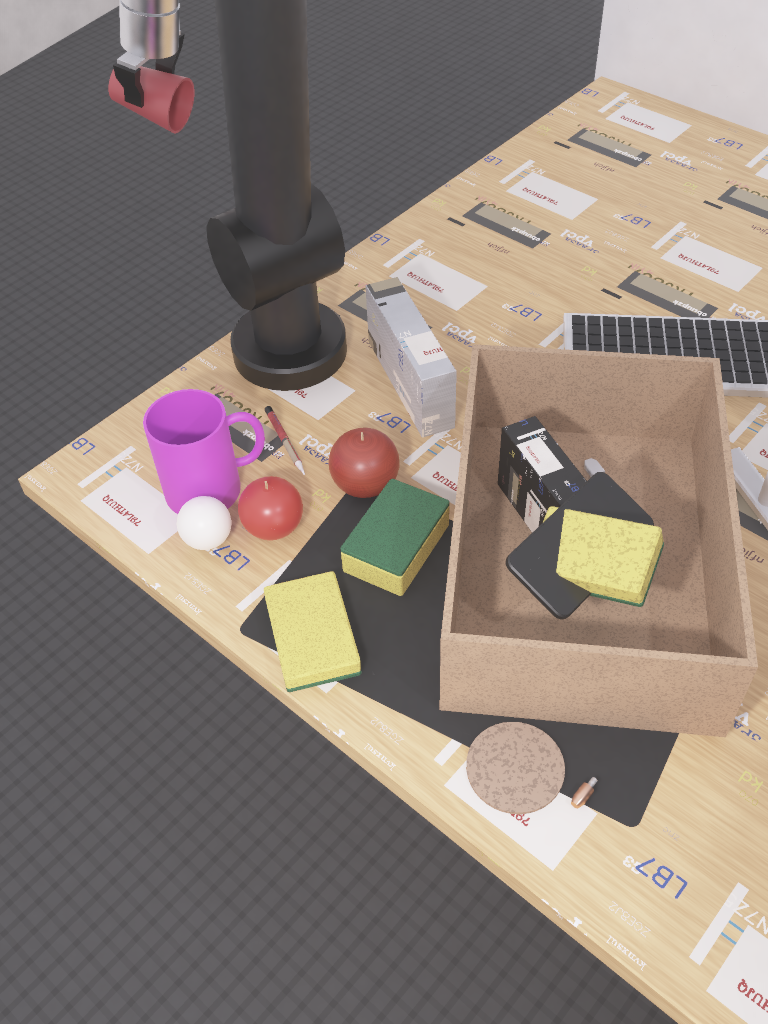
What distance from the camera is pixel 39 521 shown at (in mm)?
2348

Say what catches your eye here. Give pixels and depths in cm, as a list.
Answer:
- sponge [608,555]: 91.3 cm

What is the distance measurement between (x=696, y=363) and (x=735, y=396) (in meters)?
0.161

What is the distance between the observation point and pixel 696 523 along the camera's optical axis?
108.6cm

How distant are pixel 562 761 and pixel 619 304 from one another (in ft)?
2.167

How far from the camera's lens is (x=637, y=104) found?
165.4 cm

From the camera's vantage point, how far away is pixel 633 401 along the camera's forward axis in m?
1.130

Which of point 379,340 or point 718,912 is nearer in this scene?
point 718,912

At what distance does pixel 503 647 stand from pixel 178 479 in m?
0.406

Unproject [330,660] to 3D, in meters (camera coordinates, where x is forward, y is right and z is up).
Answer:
(0.966, -0.050, -0.140)

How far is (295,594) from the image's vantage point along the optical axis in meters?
1.017

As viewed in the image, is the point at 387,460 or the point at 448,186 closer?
the point at 387,460

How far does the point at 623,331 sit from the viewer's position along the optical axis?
4.163ft

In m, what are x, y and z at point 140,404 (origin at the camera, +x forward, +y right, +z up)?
(1.238, -0.294, 0.130)

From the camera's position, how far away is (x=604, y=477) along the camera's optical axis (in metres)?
0.986

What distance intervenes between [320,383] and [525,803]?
1.912ft

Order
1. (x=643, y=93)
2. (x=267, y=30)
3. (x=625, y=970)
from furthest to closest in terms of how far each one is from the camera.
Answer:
(x=643, y=93) → (x=267, y=30) → (x=625, y=970)

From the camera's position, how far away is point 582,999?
1.652 metres
